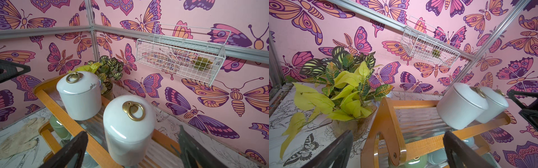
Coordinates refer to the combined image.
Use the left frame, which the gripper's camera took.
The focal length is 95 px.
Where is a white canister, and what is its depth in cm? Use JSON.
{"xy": [128, 130], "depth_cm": 11.0}
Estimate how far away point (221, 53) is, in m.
0.30
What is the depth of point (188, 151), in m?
0.08
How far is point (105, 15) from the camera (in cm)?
62.4
